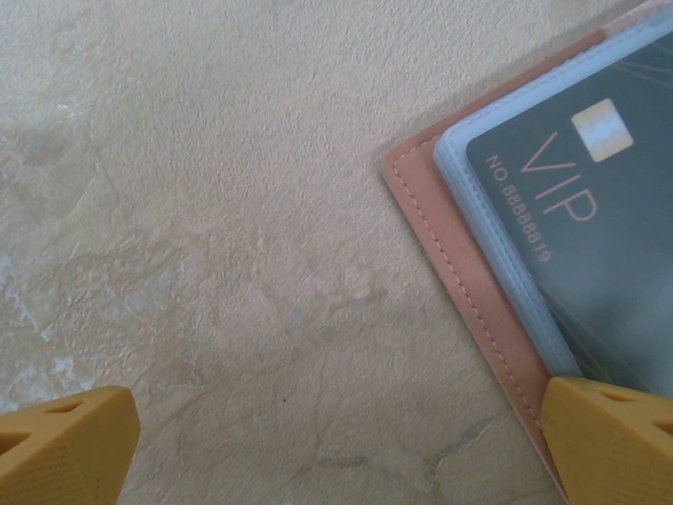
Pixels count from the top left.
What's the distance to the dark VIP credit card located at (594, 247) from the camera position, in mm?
The depth is 89 mm.
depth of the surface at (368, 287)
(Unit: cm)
The camera is 10.2 cm from the surface at (368, 287).
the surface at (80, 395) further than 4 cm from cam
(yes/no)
yes
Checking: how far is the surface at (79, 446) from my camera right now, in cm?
Approximately 7.5 cm.
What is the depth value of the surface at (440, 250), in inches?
Somewhere near 4.0 in.
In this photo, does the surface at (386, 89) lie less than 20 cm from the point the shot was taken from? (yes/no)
yes
